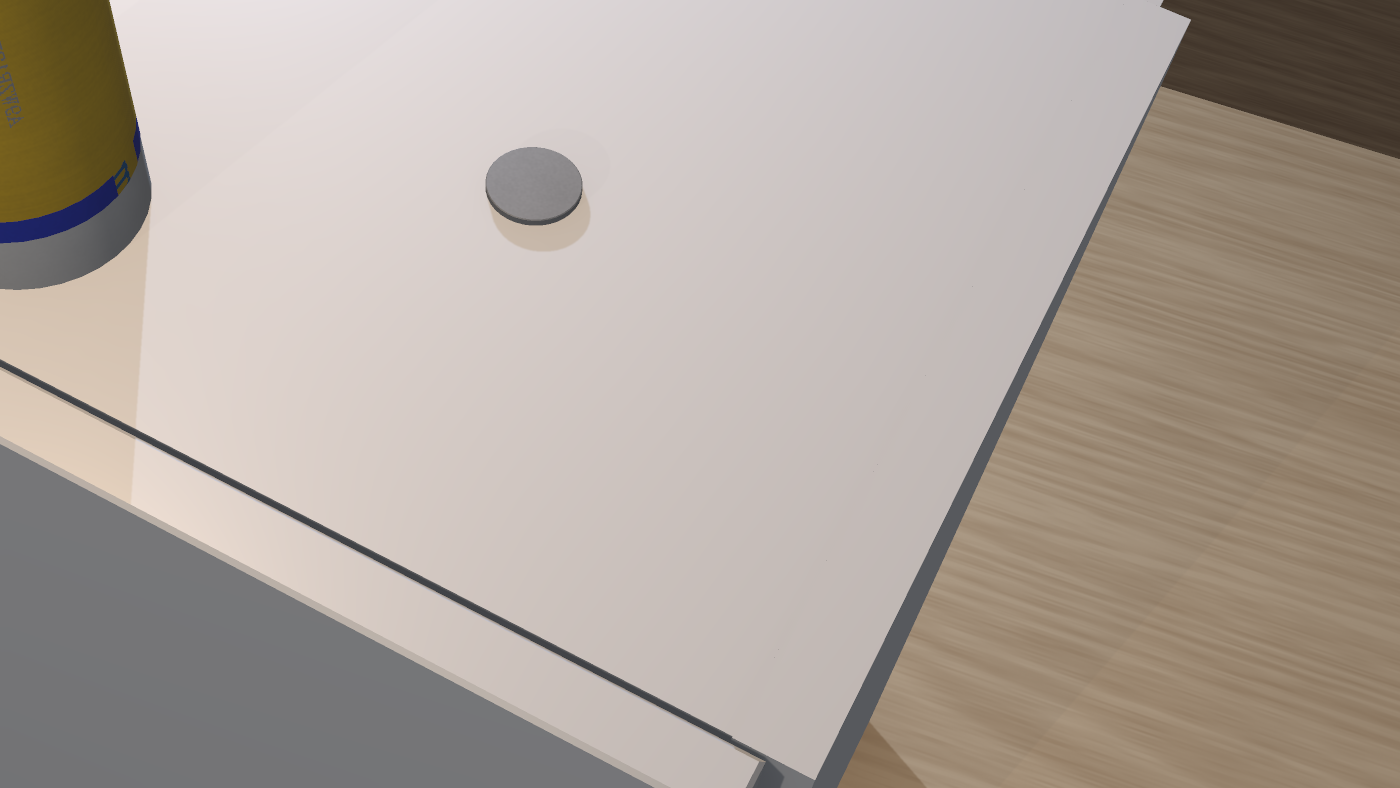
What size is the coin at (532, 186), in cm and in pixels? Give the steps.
Real size ≈ 2.1 cm
Endpoints: (486, 186), (582, 186)
Size in pixels = 582 − 486 = 96 px
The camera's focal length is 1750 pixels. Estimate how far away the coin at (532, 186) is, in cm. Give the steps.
Distance from the camera = focal length × real size / size in pixels = 1750 × 2.1 / 96 = 38.3 cm
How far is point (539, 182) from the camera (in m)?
0.38
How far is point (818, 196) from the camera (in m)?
0.39
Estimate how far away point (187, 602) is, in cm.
35.0
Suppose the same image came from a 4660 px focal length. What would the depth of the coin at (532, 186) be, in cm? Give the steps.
Distance from the camera = focal length × real size / size in pixels = 4660 × 2.1 / 96 = 101.9 cm
